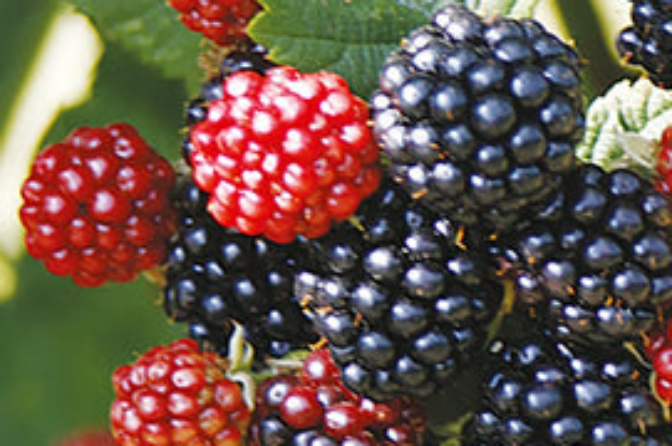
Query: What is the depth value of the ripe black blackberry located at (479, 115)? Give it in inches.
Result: 9.1 in.
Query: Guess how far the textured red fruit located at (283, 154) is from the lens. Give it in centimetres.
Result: 23.3 cm.
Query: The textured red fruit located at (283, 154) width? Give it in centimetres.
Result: 1.9 cm.
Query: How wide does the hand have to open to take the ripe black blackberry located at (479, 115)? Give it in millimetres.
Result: 21 mm.
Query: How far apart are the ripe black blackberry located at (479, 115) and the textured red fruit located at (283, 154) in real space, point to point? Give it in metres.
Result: 0.021 m.
